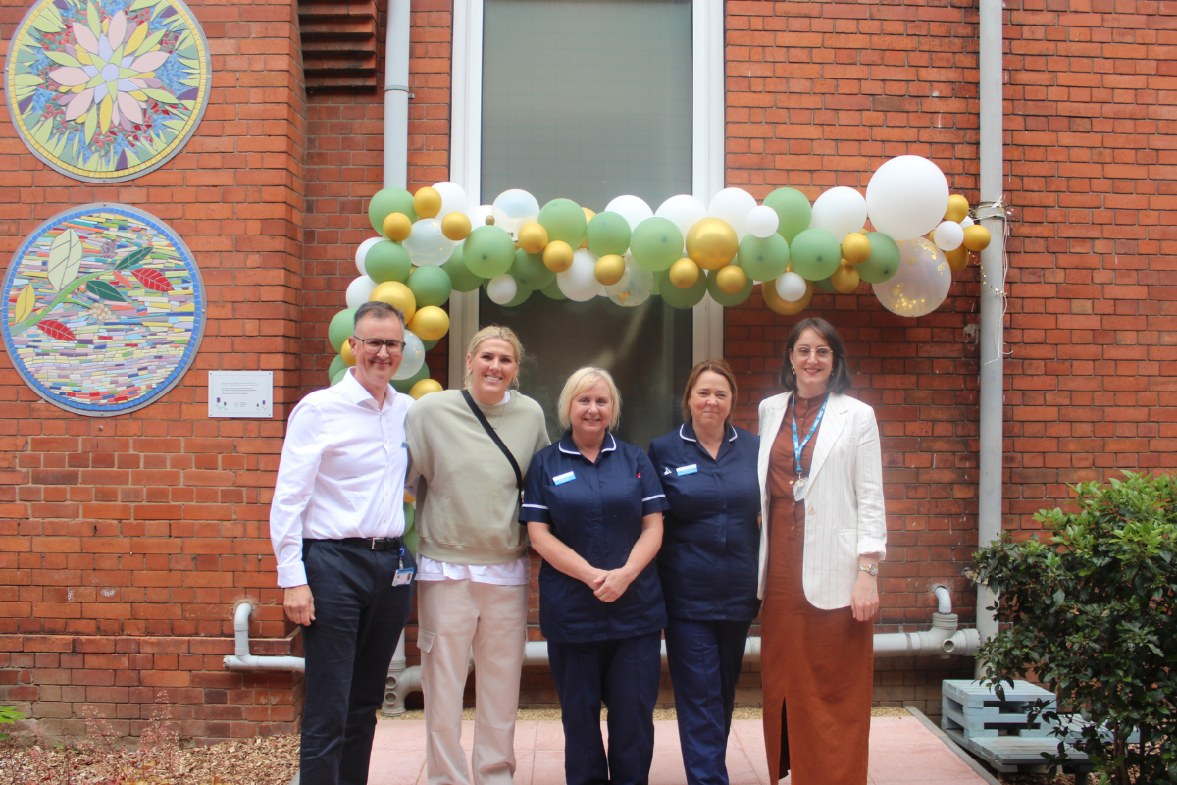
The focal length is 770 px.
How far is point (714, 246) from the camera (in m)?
3.387
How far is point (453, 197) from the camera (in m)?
3.564
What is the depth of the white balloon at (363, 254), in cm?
363.7
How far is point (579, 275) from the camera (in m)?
3.498
